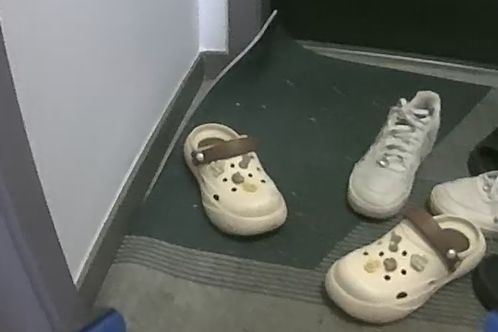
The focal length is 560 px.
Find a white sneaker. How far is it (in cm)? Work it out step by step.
Location: (381, 179)
Edge pixels: (373, 142), (419, 163)
Span in pixels = sqrt((419 - 373)^2 + (163 - 142)^2) = 51 px
True span: about 8.5 cm
Distance from the camera = focal length * true span / span in pixels = 560 * 8.5 / 51 = 93.3 cm
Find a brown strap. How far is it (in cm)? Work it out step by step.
Location: (448, 243)
Edge pixels: (417, 206), (461, 257)
Span in pixels = sqrt((461 - 417)^2 + (257 - 206)^2) = 67 px
True span: about 9.4 cm
Distance from the camera = focal length * true span / span in pixels = 560 * 9.4 / 67 = 78.6 cm
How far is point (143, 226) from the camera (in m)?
0.824
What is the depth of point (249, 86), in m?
1.138
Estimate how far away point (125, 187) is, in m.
0.799
